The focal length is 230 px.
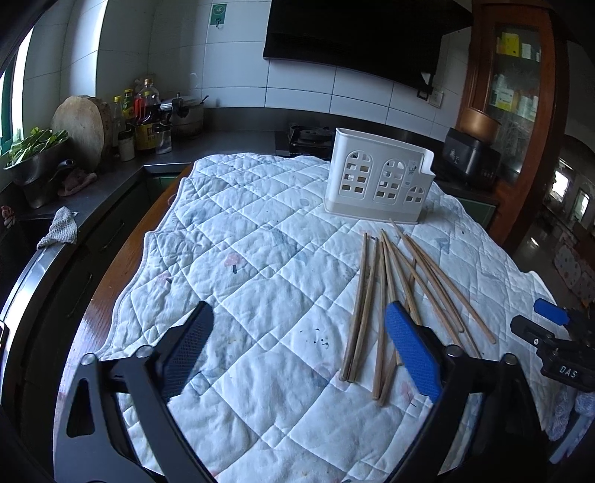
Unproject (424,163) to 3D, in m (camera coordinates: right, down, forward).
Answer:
(0.246, -0.152, 0.388)

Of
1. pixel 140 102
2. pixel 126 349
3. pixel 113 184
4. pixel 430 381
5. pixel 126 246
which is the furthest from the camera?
pixel 140 102

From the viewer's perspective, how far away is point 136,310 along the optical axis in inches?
7.63

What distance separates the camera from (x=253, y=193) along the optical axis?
1.430 feet

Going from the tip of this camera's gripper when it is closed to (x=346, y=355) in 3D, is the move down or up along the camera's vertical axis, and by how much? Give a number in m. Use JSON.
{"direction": "down", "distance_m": 0.072}

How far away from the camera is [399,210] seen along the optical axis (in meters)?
0.396

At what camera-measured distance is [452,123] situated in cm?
109.0

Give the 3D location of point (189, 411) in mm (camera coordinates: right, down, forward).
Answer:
(-90, 139, 131)

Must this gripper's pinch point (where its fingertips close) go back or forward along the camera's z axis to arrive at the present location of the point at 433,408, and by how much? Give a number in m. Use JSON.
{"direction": "back", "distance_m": 0.087}

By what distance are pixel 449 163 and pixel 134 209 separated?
1.348 meters

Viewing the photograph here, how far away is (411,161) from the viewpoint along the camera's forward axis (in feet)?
1.102

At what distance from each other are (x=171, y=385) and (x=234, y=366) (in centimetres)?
12.7

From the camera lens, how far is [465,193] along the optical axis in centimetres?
79.7

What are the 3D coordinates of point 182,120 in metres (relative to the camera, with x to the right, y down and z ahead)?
(-0.487, -0.499, 0.766)

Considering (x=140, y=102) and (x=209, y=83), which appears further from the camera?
(x=209, y=83)

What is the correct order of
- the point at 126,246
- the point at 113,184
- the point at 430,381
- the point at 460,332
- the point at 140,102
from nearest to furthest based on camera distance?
the point at 430,381 < the point at 460,332 < the point at 126,246 < the point at 113,184 < the point at 140,102

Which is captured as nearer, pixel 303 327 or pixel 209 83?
pixel 303 327

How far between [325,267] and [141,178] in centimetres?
65.9

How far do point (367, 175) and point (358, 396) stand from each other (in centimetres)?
31.6

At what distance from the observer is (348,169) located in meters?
0.353

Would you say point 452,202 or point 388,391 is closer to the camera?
point 388,391

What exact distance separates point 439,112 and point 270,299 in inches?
57.66

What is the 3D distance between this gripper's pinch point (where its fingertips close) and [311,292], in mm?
128

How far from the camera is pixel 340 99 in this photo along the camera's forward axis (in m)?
1.005

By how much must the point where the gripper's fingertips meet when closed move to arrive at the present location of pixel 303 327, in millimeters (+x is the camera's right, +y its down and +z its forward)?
(3, 52, 86)

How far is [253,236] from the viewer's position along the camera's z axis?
1.061 ft

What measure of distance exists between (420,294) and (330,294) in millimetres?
126
